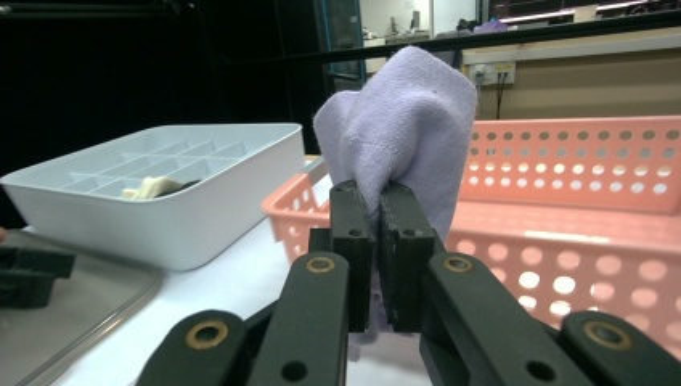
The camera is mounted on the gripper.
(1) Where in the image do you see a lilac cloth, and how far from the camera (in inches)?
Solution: column 402, row 135, 4 in
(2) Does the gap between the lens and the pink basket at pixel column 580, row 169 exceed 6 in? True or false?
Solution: true
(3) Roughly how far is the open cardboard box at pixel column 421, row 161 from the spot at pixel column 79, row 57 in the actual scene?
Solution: I don't see any open cardboard box in this image.
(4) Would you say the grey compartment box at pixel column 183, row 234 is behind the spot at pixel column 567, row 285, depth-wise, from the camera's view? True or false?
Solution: true
